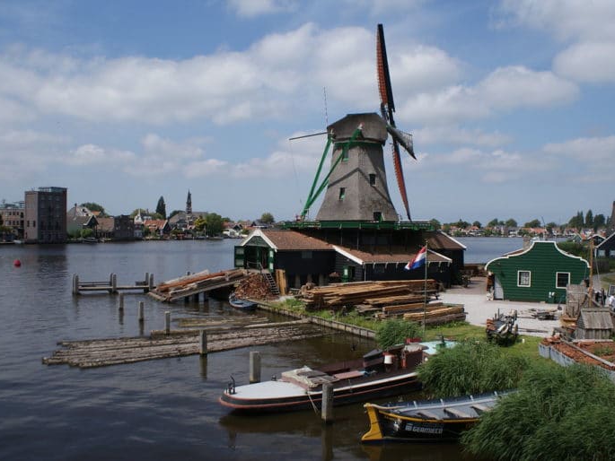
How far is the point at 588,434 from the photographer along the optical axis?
12536mm

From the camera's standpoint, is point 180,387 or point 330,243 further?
point 330,243

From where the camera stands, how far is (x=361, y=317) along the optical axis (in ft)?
109

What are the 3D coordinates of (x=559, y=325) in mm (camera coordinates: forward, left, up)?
(29385, -13242, -4973)

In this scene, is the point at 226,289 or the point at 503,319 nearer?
the point at 503,319

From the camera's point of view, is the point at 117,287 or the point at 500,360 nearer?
the point at 500,360

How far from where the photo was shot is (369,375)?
2041 centimetres

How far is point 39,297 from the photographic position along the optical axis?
48045 mm

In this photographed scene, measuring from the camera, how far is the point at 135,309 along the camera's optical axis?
4196 centimetres

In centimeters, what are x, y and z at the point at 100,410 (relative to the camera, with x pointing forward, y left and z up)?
(1912, 709, -615)

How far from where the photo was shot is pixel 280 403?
18.4 meters

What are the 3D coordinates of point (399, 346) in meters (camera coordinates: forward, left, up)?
(21.89, -3.62, -4.55)

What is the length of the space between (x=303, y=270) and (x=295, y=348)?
1592 cm

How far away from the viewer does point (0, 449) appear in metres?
16.1

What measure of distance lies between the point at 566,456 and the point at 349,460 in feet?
18.9

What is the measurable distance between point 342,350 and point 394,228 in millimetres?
18477

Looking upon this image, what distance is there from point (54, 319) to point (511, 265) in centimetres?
3060

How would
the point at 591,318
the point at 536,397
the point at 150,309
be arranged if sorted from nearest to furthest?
1. the point at 536,397
2. the point at 591,318
3. the point at 150,309

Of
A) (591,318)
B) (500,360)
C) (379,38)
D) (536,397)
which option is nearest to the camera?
(536,397)

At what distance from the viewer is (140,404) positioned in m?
19.7

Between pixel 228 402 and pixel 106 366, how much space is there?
8.32 meters

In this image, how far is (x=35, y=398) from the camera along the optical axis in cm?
2038

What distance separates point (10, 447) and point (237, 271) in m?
31.2
